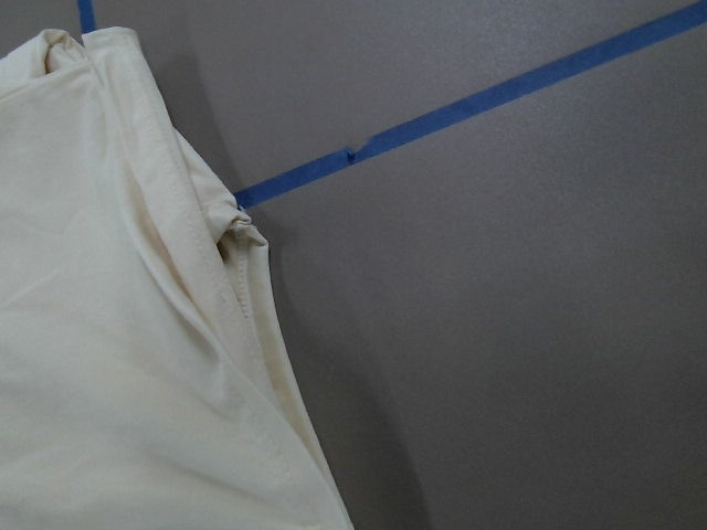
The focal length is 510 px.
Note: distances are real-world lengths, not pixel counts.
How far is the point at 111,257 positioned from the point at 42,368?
0.06 m

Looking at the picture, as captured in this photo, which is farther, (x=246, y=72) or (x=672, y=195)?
(x=246, y=72)

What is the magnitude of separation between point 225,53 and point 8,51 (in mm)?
166

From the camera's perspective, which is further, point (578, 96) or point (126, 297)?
point (126, 297)

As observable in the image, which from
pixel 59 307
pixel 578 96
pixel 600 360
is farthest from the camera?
pixel 59 307

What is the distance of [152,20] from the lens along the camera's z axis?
29.9 centimetres

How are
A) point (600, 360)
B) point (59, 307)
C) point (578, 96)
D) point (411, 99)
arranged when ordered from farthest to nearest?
point (59, 307), point (411, 99), point (578, 96), point (600, 360)

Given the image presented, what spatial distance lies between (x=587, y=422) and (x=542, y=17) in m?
0.17

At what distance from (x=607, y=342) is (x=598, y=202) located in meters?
0.06

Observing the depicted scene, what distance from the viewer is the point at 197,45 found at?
285mm

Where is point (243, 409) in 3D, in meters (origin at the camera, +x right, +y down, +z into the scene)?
(-0.047, 0.061, 0.213)

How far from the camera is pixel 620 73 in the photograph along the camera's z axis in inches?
8.43

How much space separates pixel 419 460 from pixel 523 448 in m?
0.04

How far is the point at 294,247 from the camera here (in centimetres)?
23.9

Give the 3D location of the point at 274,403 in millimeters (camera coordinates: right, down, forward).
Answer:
(-33, 58, 210)

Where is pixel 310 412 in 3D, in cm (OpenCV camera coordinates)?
(-1.9, 6.4, 21.8)

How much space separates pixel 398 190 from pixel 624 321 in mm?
106

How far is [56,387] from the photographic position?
0.792 ft

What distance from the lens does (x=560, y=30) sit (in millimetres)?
226

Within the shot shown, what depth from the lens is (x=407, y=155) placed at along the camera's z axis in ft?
0.77

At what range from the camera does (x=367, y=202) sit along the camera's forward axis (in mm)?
233

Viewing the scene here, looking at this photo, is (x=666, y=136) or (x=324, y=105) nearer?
(x=666, y=136)

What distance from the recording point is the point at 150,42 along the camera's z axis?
29.6 centimetres
